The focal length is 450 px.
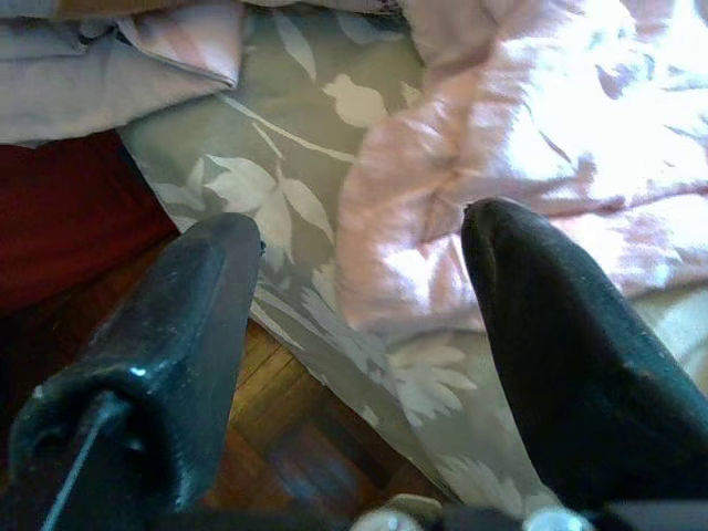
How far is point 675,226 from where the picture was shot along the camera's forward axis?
17.7 cm

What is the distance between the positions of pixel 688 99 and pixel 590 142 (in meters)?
0.06

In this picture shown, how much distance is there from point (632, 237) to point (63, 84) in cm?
30.9

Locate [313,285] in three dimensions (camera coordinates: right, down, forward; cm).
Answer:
(-2.0, 1.3, 24.2)

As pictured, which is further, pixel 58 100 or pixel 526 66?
pixel 58 100

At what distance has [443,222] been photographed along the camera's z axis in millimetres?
177

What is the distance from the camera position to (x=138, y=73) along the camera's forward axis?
246mm

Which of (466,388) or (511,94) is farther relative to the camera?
(466,388)

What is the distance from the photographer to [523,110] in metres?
0.16

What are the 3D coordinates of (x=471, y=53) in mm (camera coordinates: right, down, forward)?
(48, -83, 175)

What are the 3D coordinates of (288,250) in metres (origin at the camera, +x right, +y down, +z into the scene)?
(-0.034, -0.006, 0.245)

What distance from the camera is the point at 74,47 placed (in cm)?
24.5

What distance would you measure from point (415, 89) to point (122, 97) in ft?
0.56

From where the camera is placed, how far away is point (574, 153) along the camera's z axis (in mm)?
171

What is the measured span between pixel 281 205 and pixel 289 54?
0.08 m

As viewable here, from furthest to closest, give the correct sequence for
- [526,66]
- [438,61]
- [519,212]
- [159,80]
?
[159,80] > [438,61] > [526,66] > [519,212]

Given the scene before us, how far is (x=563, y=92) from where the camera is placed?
0.17 meters

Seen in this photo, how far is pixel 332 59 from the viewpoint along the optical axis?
0.772 ft

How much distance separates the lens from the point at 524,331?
0.07 meters

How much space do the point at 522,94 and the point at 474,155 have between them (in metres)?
0.03

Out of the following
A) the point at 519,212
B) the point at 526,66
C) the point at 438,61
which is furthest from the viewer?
the point at 438,61

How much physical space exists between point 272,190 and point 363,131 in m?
0.06

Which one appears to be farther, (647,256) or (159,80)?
(159,80)
